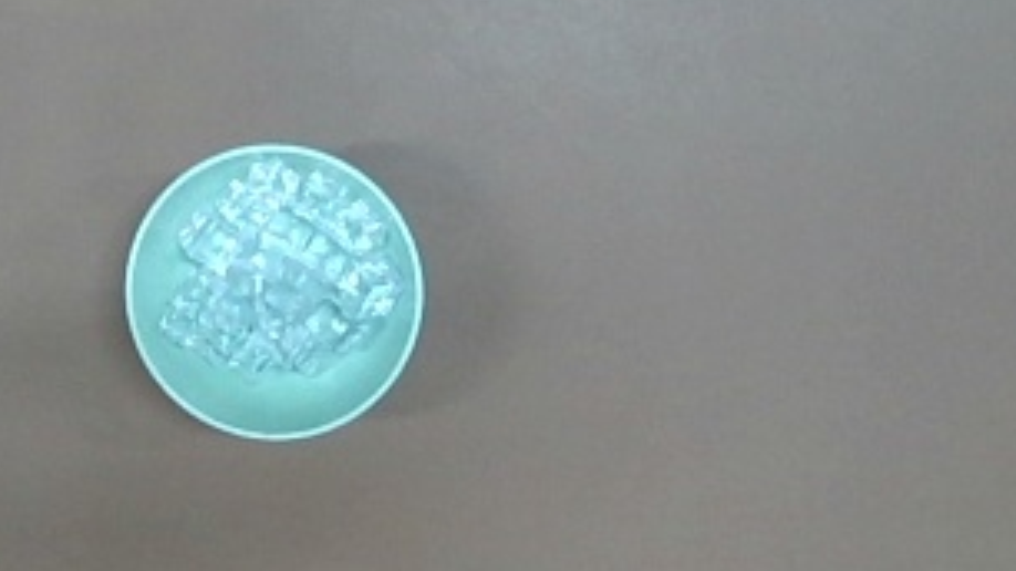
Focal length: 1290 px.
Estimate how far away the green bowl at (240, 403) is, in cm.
58.8
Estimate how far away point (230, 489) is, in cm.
64.7
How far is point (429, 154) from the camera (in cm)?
61.7
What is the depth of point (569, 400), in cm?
63.3
